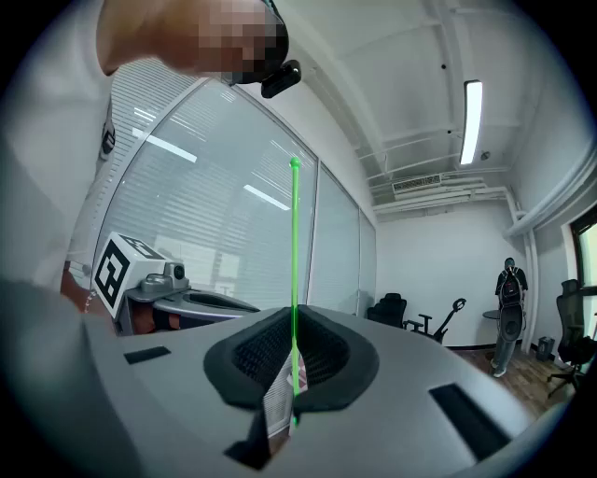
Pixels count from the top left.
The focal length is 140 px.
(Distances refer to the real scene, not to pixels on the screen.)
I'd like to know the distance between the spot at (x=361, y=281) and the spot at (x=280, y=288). 143.5 cm
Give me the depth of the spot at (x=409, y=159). 198.9 cm
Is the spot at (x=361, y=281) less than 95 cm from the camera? Nope
